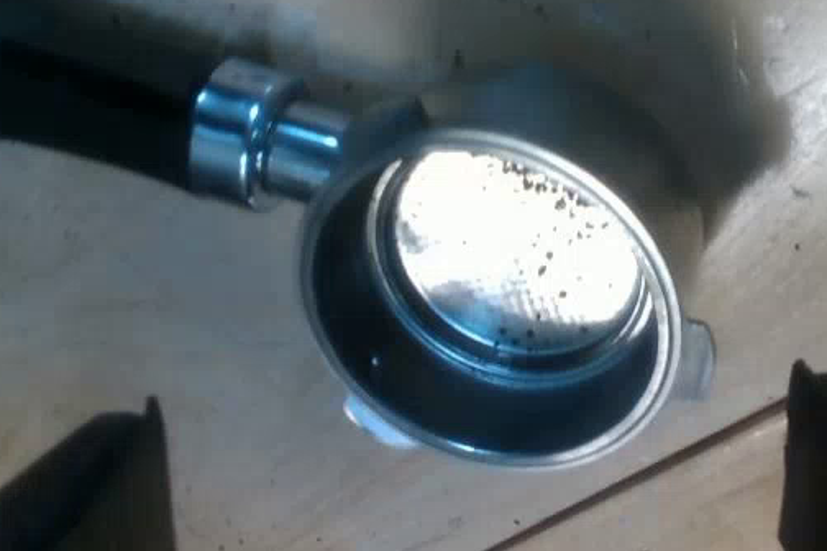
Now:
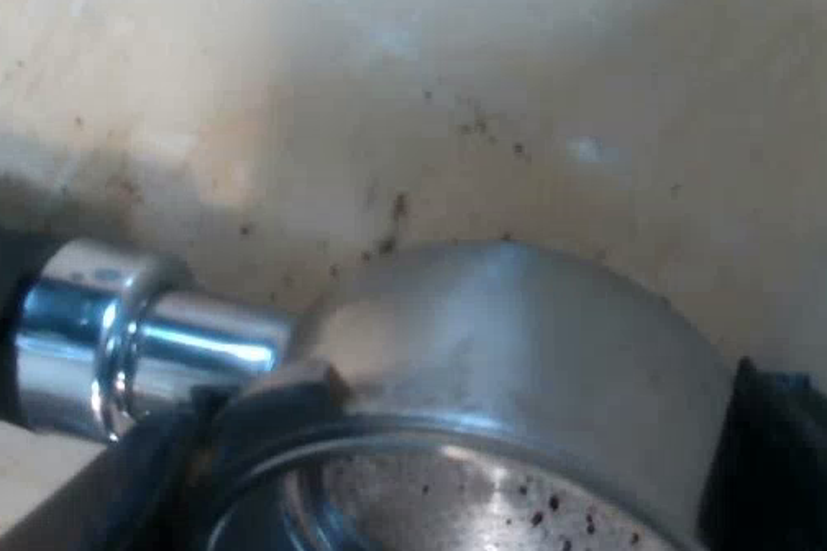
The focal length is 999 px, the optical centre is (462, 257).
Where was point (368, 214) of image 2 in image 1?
[435, 66]
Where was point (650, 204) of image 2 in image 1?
[631, 46]
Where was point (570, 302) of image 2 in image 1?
[570, 110]
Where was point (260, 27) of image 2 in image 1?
out of view
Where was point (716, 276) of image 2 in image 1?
[678, 99]
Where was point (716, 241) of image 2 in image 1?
[677, 72]
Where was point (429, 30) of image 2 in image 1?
out of view
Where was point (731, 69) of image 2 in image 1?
out of view
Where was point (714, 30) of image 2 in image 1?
out of view
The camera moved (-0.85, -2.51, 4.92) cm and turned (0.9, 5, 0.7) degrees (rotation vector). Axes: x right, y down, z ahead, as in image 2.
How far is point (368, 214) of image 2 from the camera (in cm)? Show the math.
Same point in image 1: (435, 66)
Lens distortion: small
Corrected for the turn = (435, 66) rotated by (-0.9, -5, -0.7) degrees = (345, 82)
Parallax in y = 82 - 214 = -132 px
Pixels from centre = 82 - 257 = -175 px
Depth = (focal length * move down - pixels from centre * move ahead) / parallax = (999 * (-2.51) - (-175) * 4.92) / (-132) = (-2507.49 - (-861)) / (-132) = -1646.49 / (-132) = 12.5 cm
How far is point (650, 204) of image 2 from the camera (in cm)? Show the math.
Same point in image 1: (631, 46)
Lens distortion: small
Corrected for the turn = (631, 46) rotated by (-0.9, -5, -0.7) degrees = (540, 63)
Parallax in y = 63 - 204 = -141 px
Pixels from centre = 63 - 257 = -194 px
Depth = (focal length * move down - pixels from centre * move ahead) / parallax = (999 * (-2.51) - (-194) * 4.92) / (-141) = (-2507.49 - (-954.48)) / (-141) = -1553.01 / (-141) = 11.0 cm
